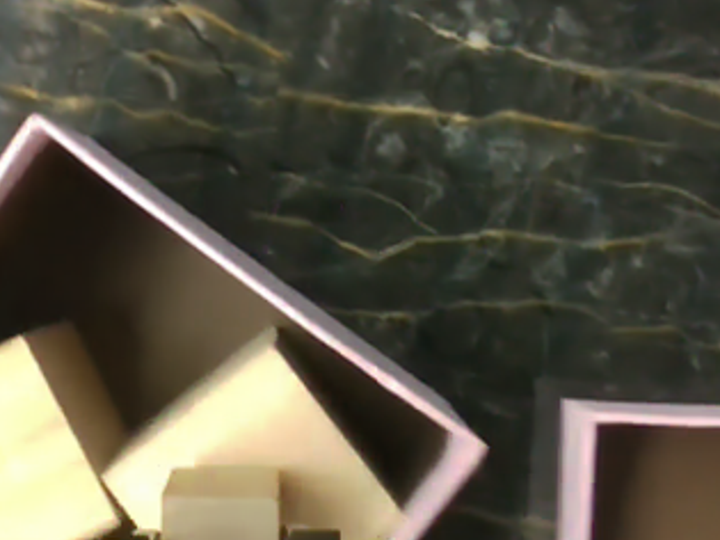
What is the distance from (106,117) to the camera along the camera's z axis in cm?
33.2

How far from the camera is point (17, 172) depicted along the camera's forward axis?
27.1 cm

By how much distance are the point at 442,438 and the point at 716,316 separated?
0.099 m

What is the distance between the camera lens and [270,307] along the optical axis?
0.336m

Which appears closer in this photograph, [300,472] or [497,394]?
[300,472]

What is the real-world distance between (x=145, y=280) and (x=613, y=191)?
15.4cm

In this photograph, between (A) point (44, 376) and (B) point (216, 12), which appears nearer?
(A) point (44, 376)

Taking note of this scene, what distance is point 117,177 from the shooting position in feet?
0.862

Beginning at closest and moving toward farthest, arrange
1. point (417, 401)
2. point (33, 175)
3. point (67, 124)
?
point (417, 401) → point (33, 175) → point (67, 124)

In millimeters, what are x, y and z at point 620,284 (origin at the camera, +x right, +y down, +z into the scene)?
(83, 5, 346)

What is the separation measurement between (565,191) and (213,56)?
0.122 m

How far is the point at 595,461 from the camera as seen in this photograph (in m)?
0.344

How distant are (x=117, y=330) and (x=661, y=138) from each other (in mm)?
186

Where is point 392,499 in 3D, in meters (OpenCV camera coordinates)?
(0.008, 0.062, 0.282)

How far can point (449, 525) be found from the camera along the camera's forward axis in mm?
347

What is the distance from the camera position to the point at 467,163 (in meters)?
0.340

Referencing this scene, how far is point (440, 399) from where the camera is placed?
328 millimetres
